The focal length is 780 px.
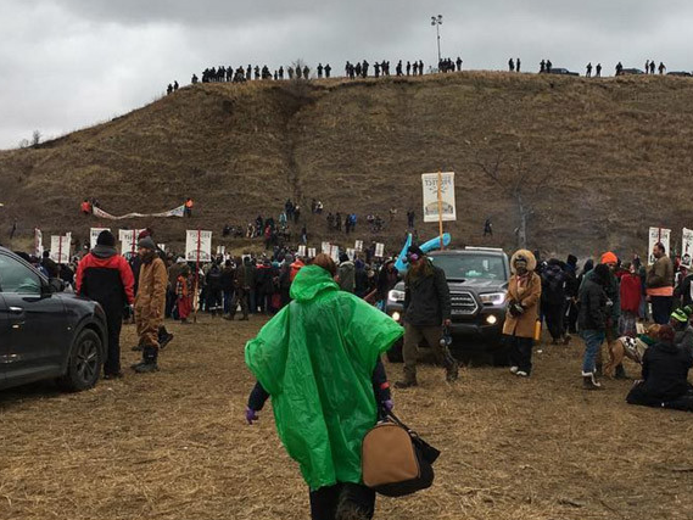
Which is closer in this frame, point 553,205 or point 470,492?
point 470,492

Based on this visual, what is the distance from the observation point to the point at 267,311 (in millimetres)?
23337

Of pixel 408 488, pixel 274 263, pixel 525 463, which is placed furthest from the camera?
pixel 274 263

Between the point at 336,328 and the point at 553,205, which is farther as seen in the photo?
the point at 553,205

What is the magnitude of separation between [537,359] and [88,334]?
7.16 meters

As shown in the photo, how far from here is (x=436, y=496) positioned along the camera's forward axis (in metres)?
5.40

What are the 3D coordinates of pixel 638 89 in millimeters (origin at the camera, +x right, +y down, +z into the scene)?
(26016, -15213, 67651)

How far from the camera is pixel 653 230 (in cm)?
2596

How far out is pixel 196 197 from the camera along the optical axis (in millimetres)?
58295

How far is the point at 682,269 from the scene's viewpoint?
21.2m

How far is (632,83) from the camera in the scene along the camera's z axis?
68.5 m

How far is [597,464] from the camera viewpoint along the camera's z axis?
628 centimetres

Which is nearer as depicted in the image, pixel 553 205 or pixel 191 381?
pixel 191 381

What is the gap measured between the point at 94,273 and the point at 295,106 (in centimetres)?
6258

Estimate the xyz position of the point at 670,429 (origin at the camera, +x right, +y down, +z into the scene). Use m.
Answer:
(3.25, 1.70, 7.60)

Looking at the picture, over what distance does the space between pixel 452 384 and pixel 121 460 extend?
4.84 m

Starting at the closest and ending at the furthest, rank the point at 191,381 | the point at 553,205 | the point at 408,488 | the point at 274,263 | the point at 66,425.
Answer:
the point at 408,488 → the point at 66,425 → the point at 191,381 → the point at 274,263 → the point at 553,205

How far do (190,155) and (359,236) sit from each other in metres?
21.1

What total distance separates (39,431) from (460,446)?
3.84 m

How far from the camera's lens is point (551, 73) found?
72.5 meters

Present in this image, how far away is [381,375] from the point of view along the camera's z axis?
4.25 m

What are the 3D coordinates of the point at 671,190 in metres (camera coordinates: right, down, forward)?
(23.09, -4.94, 53.79)

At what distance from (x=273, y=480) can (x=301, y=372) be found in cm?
200
